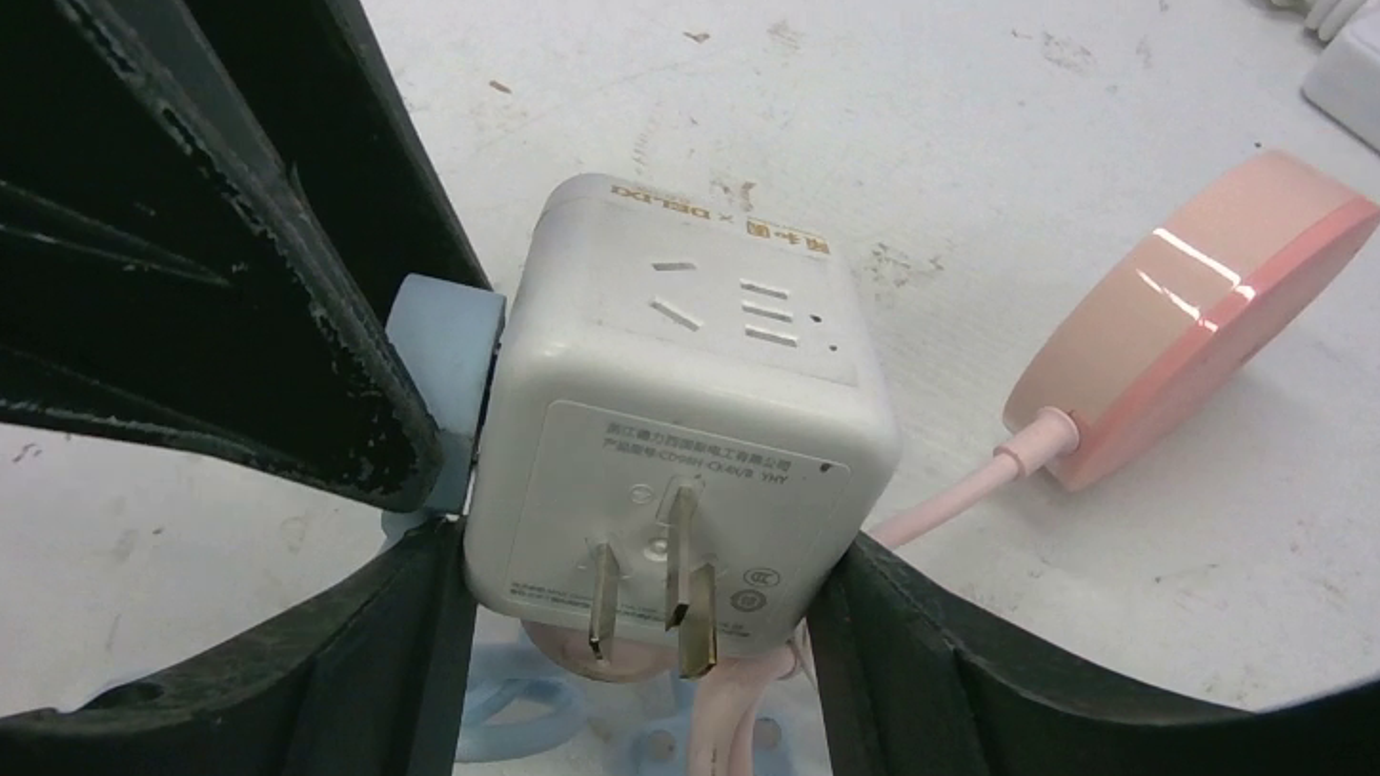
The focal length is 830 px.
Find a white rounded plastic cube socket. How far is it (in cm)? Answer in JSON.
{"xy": [689, 376], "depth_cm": 10.7}
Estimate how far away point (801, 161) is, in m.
0.336
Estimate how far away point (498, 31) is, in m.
0.386
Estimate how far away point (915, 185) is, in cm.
32.6
